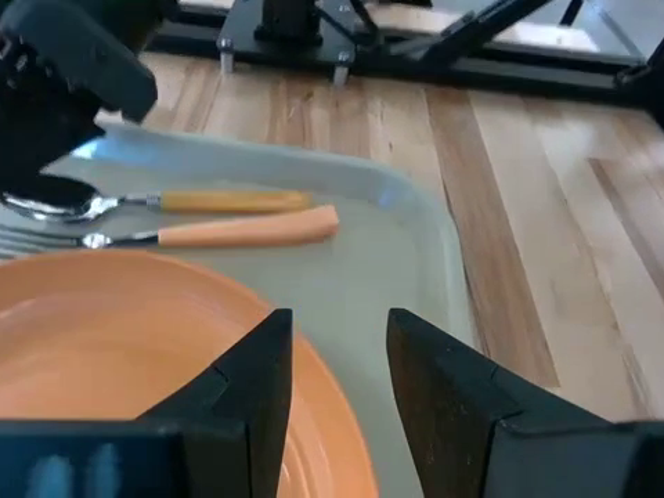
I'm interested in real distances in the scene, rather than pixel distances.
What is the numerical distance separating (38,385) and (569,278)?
313 millimetres

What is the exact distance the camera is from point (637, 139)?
1.400 ft

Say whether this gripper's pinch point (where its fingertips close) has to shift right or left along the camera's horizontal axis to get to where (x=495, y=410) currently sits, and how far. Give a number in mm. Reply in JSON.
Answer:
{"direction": "right", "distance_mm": 19}

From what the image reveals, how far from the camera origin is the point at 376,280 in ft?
0.909

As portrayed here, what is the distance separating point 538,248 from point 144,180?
0.276m

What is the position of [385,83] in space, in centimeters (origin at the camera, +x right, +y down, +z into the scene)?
(5.1, -15.9, 43.7)

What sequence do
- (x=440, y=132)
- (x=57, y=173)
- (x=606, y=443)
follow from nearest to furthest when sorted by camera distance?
(x=606, y=443)
(x=57, y=173)
(x=440, y=132)

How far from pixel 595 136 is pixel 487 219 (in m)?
0.179

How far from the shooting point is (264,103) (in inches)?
15.35

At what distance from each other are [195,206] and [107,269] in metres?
0.079

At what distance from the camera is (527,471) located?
0.178ft

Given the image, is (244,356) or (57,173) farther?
(57,173)

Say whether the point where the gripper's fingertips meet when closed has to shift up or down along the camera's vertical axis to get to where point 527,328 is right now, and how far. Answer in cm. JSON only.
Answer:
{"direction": "down", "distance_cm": 2.7}

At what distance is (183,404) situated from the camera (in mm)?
60

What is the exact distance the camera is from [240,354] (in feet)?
0.253

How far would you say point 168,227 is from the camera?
0.919ft

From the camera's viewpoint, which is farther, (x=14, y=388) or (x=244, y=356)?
(x=14, y=388)

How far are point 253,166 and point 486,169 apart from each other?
0.187 m

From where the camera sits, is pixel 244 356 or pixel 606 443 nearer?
pixel 606 443

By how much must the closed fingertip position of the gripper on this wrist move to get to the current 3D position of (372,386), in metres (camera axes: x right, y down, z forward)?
(0.017, 0.051, 0.121)

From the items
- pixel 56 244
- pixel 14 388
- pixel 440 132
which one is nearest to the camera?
pixel 14 388

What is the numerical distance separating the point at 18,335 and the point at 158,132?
6.33 inches

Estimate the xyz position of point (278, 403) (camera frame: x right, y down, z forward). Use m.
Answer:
(-0.009, 0.027, 0.078)

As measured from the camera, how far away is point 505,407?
63mm

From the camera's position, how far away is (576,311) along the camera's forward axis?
0.928 ft

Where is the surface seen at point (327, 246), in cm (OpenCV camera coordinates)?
(-0.4, -0.1, 28.8)

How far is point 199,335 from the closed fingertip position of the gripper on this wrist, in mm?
136
